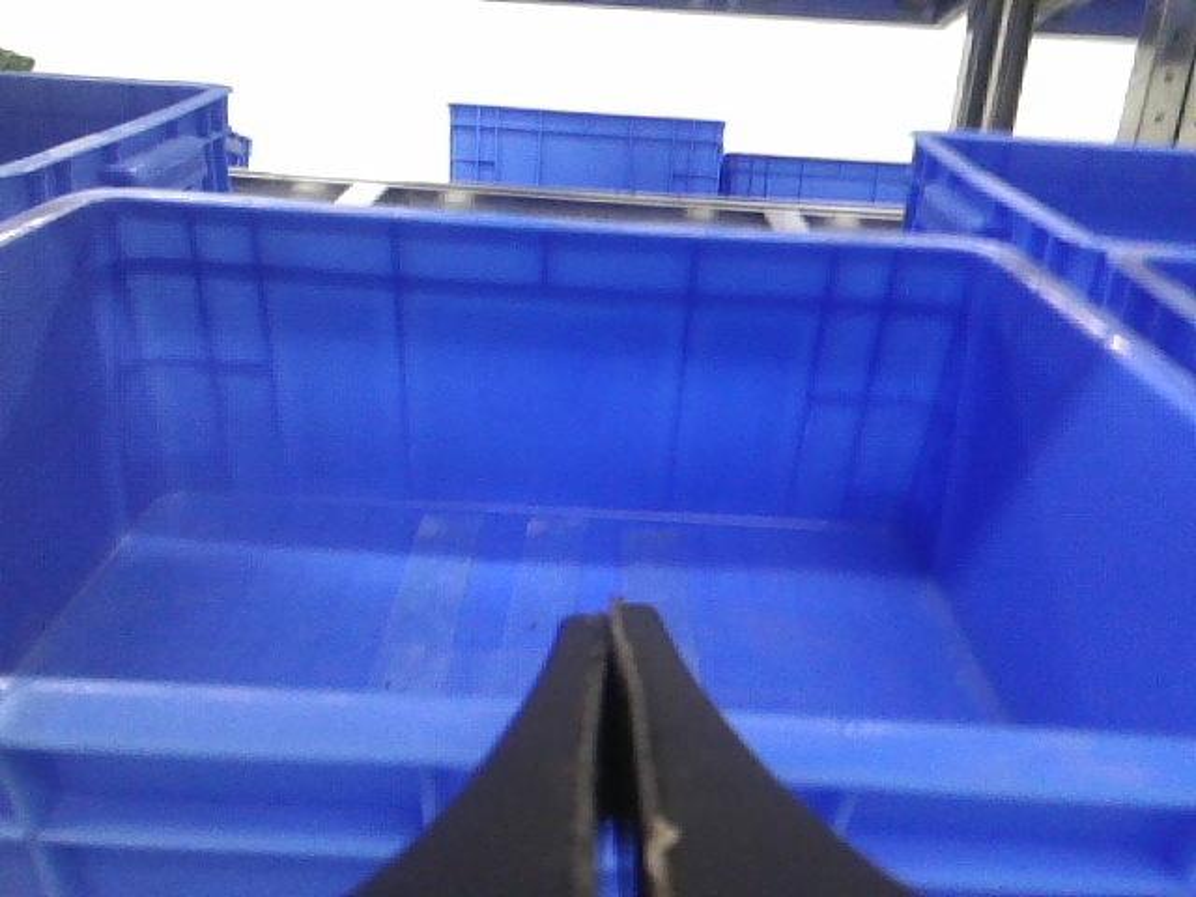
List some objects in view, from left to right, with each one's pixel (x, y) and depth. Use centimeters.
- blue plastic bin: [58, 135]; 69.8 cm
- blue plastic bin: [301, 505]; 47.1 cm
- blue plastic bin: [488, 144]; 129.1 cm
- blue plastic bin: [742, 174]; 154.9 cm
- blue plastic bin: [1066, 206]; 70.5 cm

